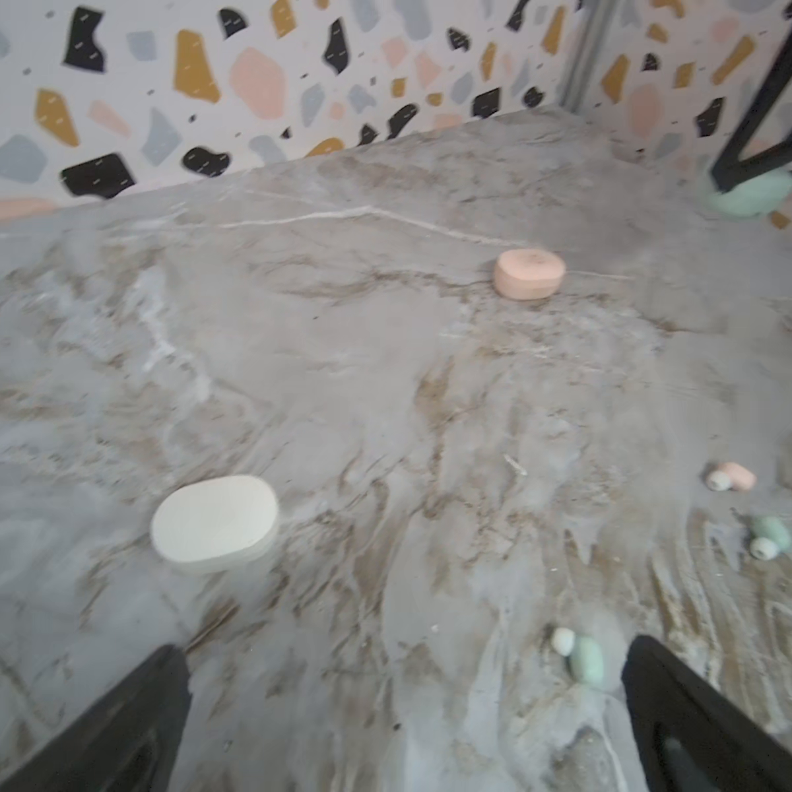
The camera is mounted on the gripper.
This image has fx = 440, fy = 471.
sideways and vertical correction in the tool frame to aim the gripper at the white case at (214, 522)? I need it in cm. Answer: 9.1 centimeters left, 5.3 centimeters down
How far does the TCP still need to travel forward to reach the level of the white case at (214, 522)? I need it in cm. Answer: about 11.4 centimeters
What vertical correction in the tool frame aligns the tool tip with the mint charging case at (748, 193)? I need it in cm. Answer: 8.2 centimeters up
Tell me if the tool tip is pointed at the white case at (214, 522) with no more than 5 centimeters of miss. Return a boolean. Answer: false
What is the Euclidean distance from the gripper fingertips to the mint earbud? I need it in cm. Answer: about 15.9 centimeters
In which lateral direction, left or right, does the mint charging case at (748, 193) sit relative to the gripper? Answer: right
